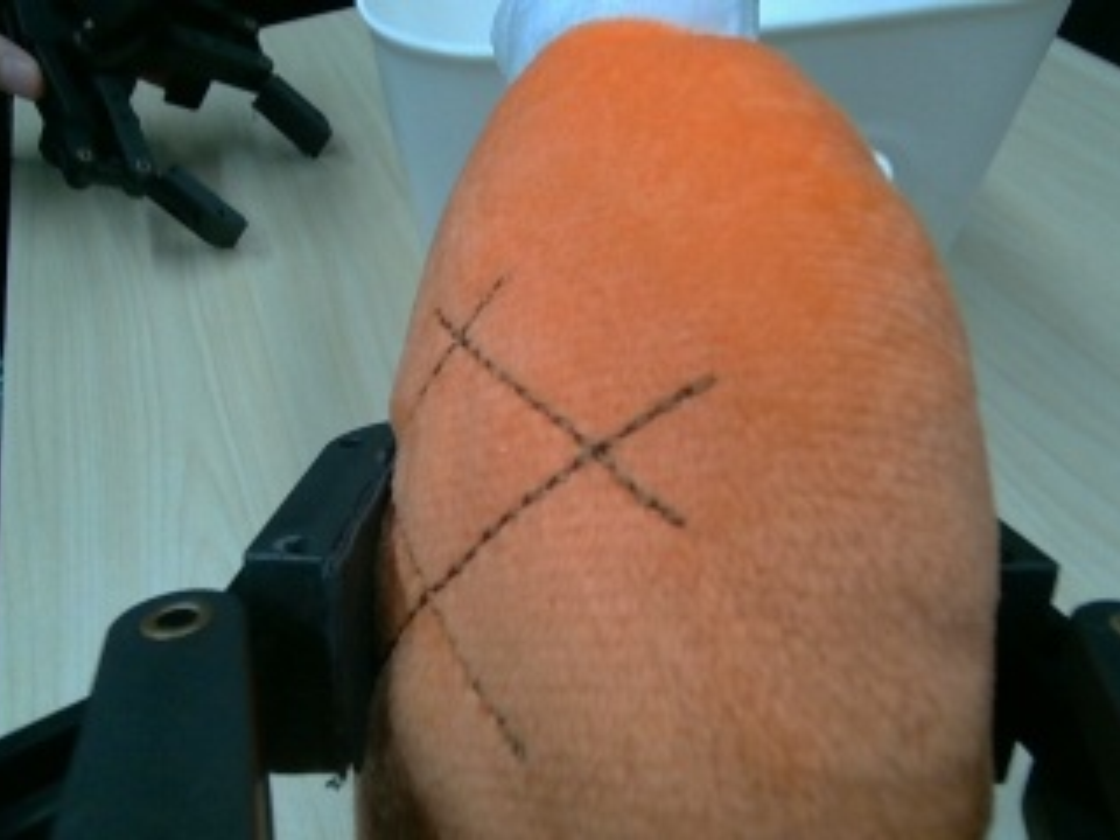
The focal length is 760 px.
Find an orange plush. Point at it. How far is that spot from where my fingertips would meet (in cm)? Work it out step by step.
Where the fingertips would meet: at (594, 464), depth ≈ 11.2 cm
Orange plush: at (670, 474), depth ≈ 6.0 cm
Ahead = object depth - fingertip depth = 6.0 - 11.2 = -5.2 cm
Right of the fingertips ≈ 0.2 cm
Down from the fingertips ≈ -0.2 cm
Distance = √(ahead² + right² + down²) = √((-5.2)² + 0.2² + (-0.2)²) = 5.2 cm
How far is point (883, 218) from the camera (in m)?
0.067
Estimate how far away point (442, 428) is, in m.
0.075
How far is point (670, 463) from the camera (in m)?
0.060
